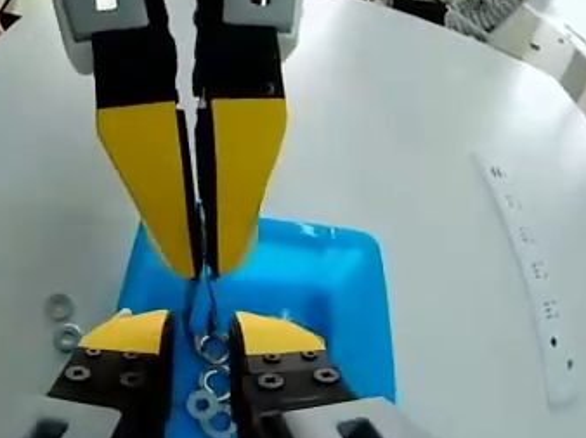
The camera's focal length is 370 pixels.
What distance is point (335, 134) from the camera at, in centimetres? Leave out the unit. 33.1
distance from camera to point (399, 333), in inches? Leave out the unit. 8.9
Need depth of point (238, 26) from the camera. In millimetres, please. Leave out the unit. 91
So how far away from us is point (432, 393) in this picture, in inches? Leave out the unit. 8.1
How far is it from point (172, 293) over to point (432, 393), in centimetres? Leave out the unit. 17.4
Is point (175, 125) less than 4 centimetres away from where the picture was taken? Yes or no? no
